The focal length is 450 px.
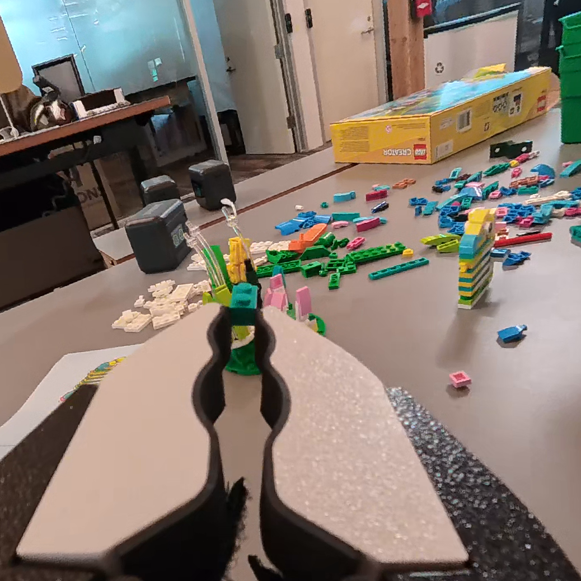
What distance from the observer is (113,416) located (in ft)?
0.265

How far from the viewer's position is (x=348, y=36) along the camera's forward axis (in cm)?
500.8

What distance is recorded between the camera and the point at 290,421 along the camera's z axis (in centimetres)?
8.4

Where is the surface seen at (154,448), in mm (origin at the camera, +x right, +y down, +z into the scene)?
(-25, 29, 75)

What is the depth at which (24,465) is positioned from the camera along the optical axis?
6.8 cm

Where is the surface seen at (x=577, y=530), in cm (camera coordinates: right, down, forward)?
(10.0, 8.7, 16.4)

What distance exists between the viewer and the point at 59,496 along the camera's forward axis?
0.064 meters

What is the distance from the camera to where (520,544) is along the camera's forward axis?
6.6 cm

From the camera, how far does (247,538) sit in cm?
17.6

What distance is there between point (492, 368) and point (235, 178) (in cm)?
447.8

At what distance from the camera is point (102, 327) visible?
0.389m

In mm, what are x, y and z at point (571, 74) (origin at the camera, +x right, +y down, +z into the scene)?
(298, -226, 570)

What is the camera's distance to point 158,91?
400.9 cm
